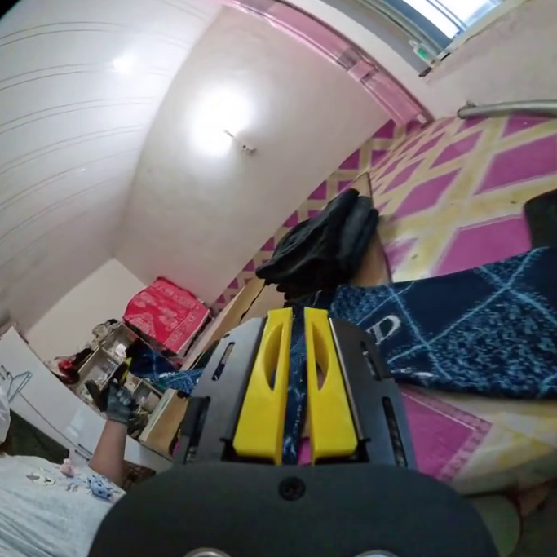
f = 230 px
Camera distance of pixel 170,219 in m?
2.72m
If you stretched a string from pixel 201,183 straight to pixel 272,221, how long would it be in m?
0.90m
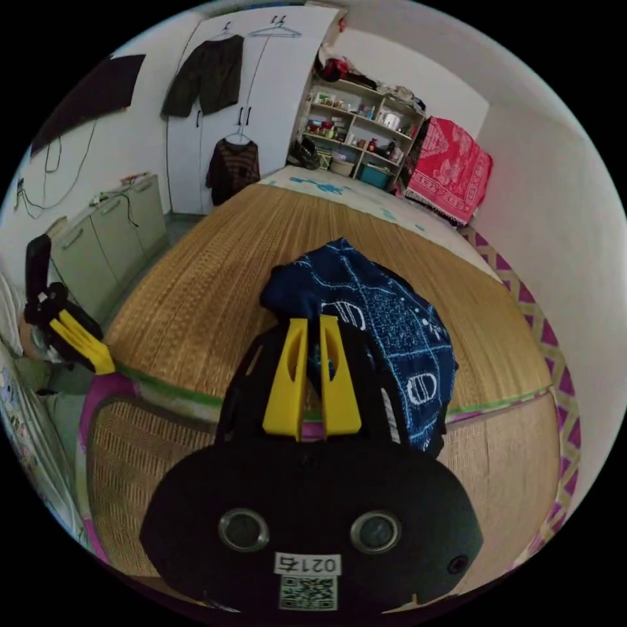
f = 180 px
Camera distance of pixel 450,264 in m?
0.77m
If you stretched a string from pixel 450,264 straight to pixel 341,172, how long would it be in m?
1.53m
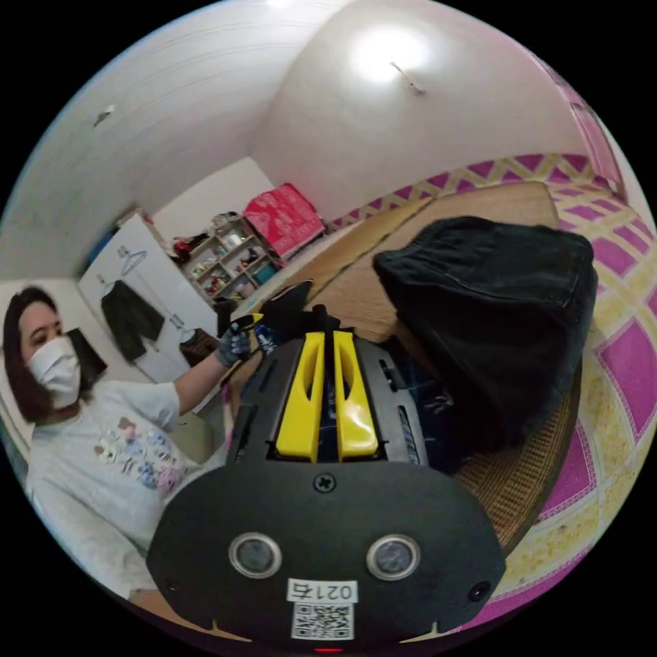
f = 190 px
Camera distance of pixel 176,284 in m?
1.84m
If you stretched a string from pixel 197,264 straight to pixel 294,304, how long would it be in m?
2.45m
